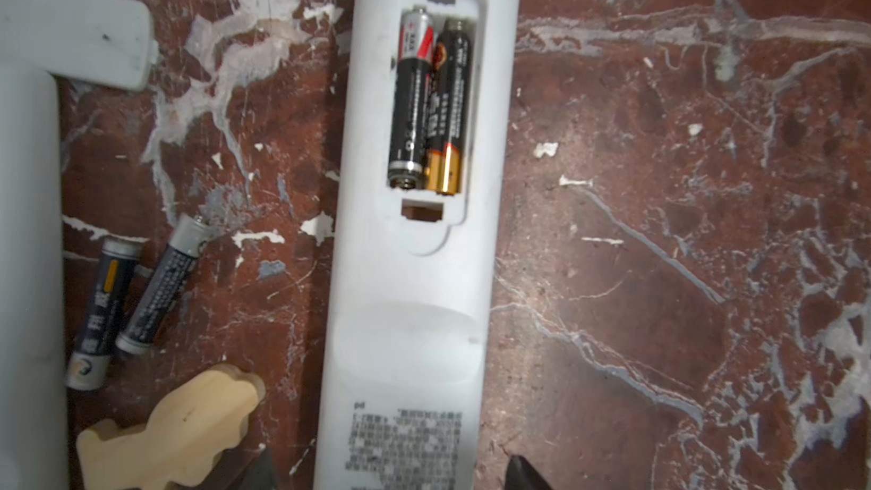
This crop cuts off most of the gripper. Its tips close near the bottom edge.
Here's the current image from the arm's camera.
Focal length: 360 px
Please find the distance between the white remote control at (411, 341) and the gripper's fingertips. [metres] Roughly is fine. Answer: ~0.03 m
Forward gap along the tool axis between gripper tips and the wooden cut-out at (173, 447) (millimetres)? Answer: ~14 mm
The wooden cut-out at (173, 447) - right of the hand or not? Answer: no
